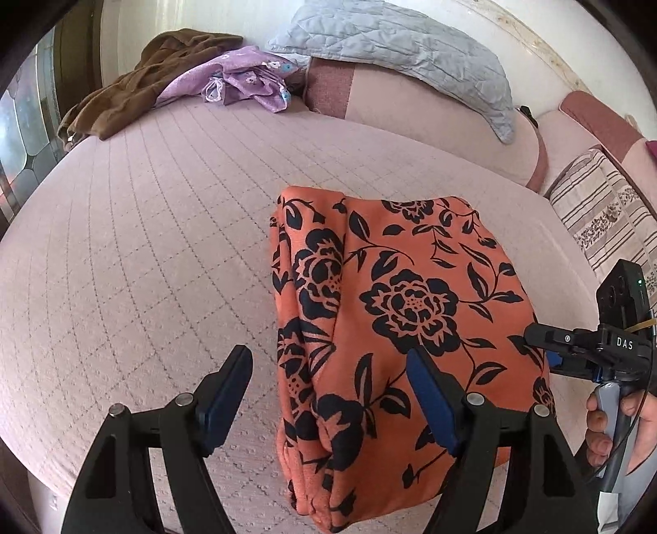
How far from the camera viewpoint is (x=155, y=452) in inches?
4.29

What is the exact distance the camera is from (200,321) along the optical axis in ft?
0.56

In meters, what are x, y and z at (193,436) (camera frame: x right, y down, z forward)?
(-0.040, 0.046, 0.057)

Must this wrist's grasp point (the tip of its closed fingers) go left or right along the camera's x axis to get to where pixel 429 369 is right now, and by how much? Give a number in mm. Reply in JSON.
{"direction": "right", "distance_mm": 40}

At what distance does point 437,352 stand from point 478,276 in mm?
94

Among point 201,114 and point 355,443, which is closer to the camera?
point 355,443

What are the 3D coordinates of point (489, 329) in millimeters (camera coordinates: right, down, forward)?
(125, 37, 164)

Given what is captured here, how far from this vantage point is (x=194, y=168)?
270 mm

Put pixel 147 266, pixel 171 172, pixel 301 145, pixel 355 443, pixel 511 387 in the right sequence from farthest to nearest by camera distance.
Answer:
pixel 301 145, pixel 171 172, pixel 147 266, pixel 511 387, pixel 355 443

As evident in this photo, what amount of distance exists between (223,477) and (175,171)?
0.33m

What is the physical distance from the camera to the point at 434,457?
104 mm

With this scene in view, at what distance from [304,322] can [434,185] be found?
1.162 ft

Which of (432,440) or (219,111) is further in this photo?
(219,111)

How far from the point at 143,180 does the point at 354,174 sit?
11.41 inches

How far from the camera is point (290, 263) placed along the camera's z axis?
0.577ft

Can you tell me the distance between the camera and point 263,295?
0.643ft

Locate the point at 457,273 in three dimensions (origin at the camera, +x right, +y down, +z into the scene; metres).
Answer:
(0.110, -0.007, 0.194)

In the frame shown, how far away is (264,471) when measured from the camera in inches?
4.84

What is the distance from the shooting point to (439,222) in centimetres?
23.4

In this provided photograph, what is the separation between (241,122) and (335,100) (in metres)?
0.24

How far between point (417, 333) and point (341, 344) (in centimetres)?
5.6

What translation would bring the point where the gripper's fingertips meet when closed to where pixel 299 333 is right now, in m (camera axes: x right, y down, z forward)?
(-0.016, -0.005, 0.013)

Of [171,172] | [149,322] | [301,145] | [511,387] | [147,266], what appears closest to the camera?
[511,387]

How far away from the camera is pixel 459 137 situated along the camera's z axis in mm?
513

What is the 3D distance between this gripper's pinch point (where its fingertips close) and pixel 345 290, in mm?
40

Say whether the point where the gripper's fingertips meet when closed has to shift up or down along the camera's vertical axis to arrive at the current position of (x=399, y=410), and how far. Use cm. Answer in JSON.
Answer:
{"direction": "down", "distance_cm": 3.3}

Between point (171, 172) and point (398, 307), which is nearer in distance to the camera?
point (398, 307)
